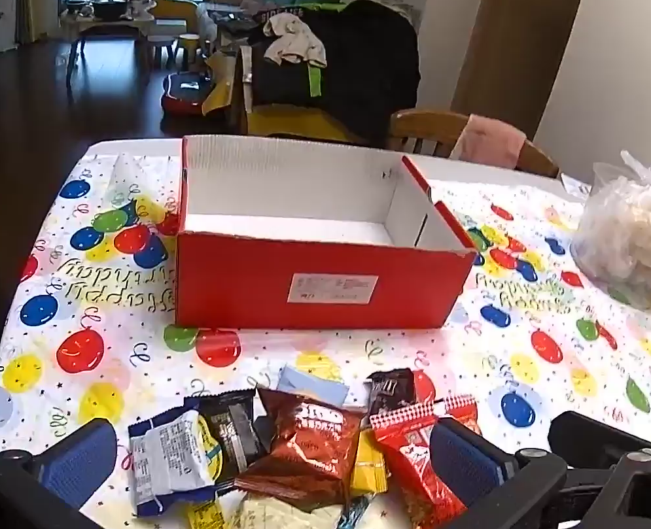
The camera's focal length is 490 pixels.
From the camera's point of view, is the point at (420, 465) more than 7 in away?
yep
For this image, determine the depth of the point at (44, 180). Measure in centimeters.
194.6 cm
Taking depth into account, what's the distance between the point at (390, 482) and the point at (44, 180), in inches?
84.3 in
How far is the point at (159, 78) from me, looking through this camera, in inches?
130.3 in
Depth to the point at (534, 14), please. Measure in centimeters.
230.3 cm
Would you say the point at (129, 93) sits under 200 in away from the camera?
yep
